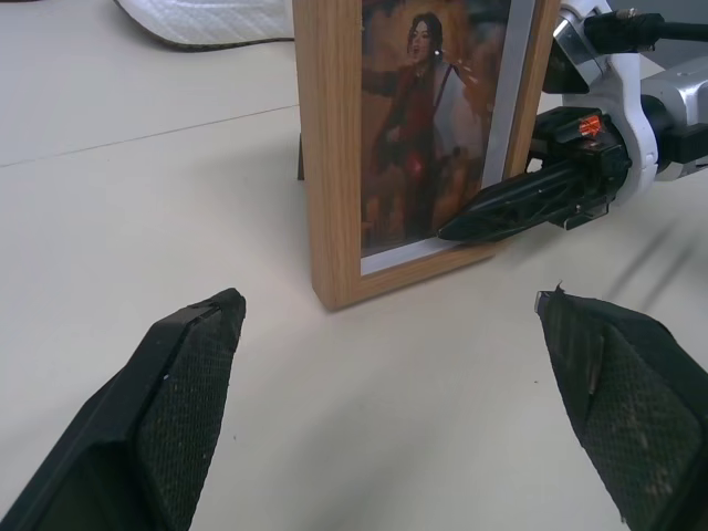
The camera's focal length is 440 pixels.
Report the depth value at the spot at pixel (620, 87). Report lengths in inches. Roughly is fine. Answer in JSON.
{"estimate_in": 8}

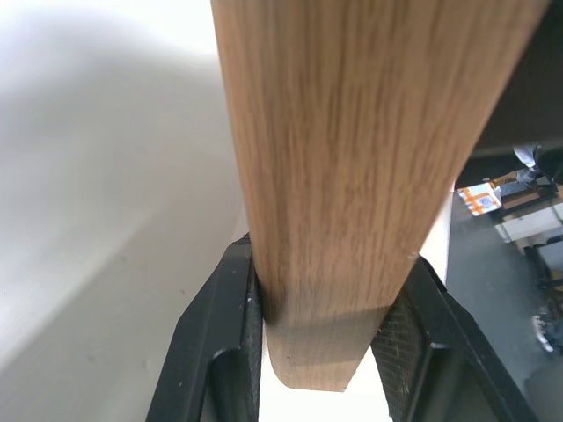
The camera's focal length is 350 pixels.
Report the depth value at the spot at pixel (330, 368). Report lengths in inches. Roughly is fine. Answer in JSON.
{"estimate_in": 4}

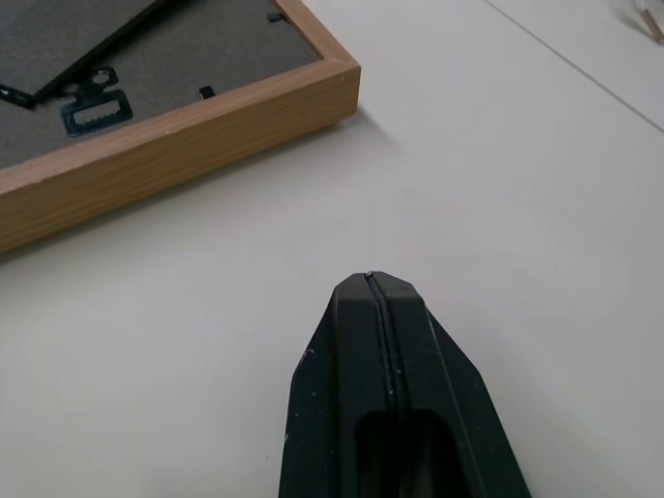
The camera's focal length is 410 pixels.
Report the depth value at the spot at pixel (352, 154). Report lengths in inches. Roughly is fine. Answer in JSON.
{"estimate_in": 6}

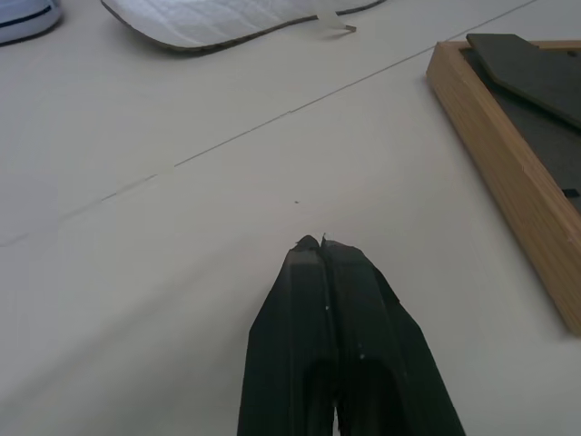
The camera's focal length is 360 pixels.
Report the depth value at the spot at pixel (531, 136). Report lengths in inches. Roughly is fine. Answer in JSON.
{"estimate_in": 6}

